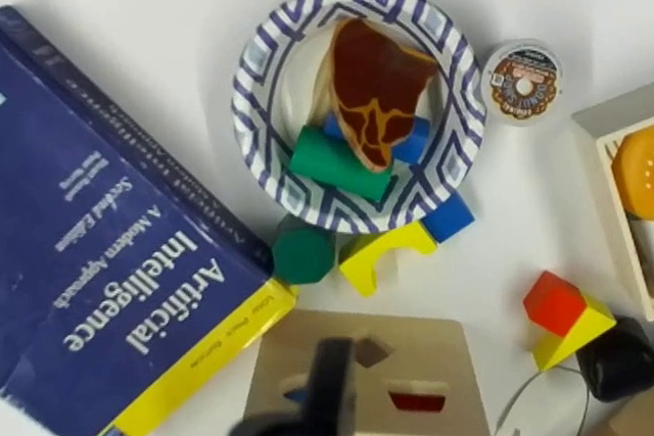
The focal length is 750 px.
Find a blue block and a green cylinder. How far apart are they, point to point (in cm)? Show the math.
Blue block: pixel (412, 139), depth ≈ 46.5 cm
Green cylinder: pixel (338, 164), depth ≈ 46.4 cm
Offset in the image plane ≈ 4.8 cm
Depth offset = 46.5 - 46.4 = 0.1 cm
Straight-line distance = √(offset in the image plane² + depth offset²) = √(4.8² + 0.1²) = 4.8 cm
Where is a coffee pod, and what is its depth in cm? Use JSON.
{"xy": [523, 82], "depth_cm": 43.8}
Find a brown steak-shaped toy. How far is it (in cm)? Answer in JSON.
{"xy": [376, 82], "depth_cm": 44.9}
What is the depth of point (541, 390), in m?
0.59
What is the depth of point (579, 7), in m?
0.47
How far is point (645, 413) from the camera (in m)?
0.57
